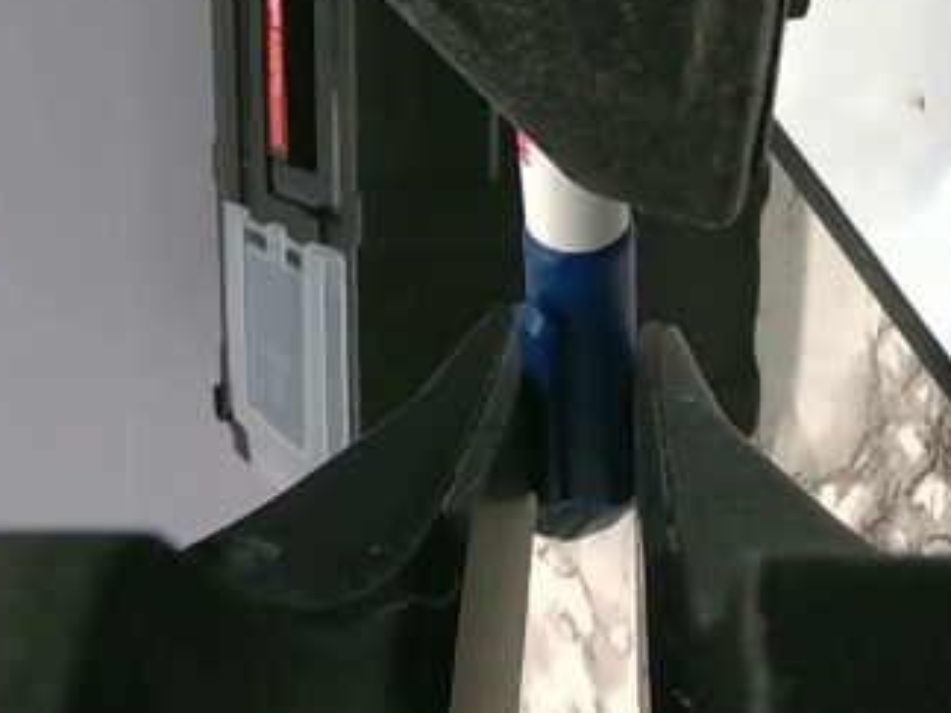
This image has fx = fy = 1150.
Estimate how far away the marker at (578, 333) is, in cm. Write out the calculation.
True span ≈ 1.2 cm
Endpoints: (520, 333), (635, 333)
Span in pixels = 635 - 520 = 115 px
Distance = focal length × true span / span in pixels = 1150 × 1.2 / 115 = 12.0 cm
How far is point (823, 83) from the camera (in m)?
0.31
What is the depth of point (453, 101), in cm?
43.3
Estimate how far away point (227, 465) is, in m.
0.65
